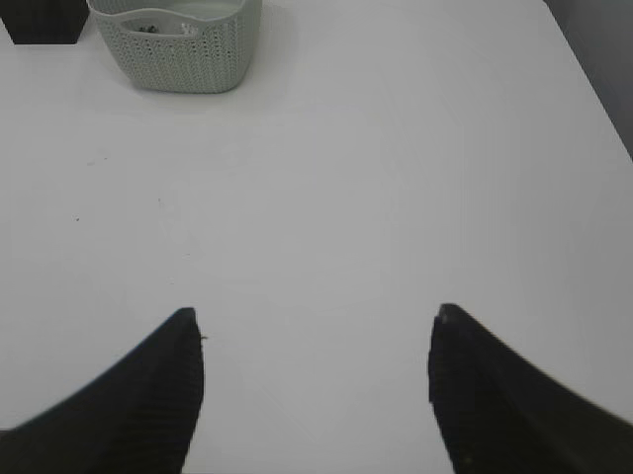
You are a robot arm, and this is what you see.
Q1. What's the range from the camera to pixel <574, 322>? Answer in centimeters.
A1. 36.4 cm

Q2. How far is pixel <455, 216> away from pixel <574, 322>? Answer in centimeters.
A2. 12.1 cm

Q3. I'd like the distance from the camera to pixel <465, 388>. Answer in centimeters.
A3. 9.6 cm

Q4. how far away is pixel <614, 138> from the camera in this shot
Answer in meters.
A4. 0.484 m

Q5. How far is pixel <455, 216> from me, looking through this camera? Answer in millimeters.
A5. 422 mm

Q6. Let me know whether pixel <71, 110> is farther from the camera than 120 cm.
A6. No

